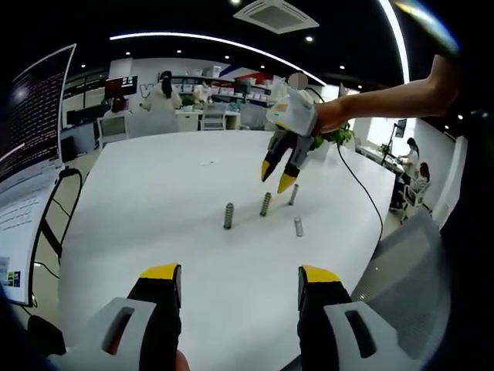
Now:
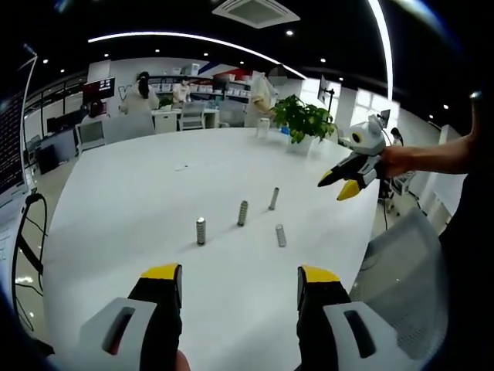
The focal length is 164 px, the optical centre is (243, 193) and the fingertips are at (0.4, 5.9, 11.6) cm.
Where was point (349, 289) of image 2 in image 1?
[353, 286]
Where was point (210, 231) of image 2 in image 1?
[236, 217]
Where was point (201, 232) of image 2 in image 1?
[228, 216]
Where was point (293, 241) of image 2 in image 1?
[309, 233]
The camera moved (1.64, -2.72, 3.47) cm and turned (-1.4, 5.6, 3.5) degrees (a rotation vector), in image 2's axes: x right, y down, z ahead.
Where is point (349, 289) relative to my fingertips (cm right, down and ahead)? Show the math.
Same point in image 1: (353, 286)
Lens distortion: too large to triangulate
Estimated depth ≈ 21.5 cm
Right of the camera ≈ 19.6 cm
Down from the camera ≈ 17.8 cm
From the fingertips = (right, down, depth) - fingertips = (19.6, 17.8, 21.5) - (0.4, 5.9, 11.6) = (19.2, 11.9, 9.9) cm
Between the fingers? no
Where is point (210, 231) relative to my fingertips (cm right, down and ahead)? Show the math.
Same point in image 1: (236, 217)
Lens distortion: small
With the camera's turn undone = (236, 217) rotated by (1.4, -5.6, -3.5) degrees = (221, 214)
Disparity in y = 214 - 231 = -17 px
Pixels from centre = 214 - 193 = 21 px
Depth = (focal length * move down - pixels from centre * move ahead) / disparity = (164 * (-2.72) - 21 * 3.47) / (-17) = (-446.08 - 72.87) / (-17) = -518.95 / (-17) = 30.5 cm
Right of the camera ≈ -6.3 cm
Down from the camera ≈ 7.4 cm
From the fingertips = (right, down, depth) - fingertips = (-6.3, 7.4, 30.5) - (0.4, 5.9, 11.6) = (-6.7, 1.5, 18.9) cm
Between the fingers? no
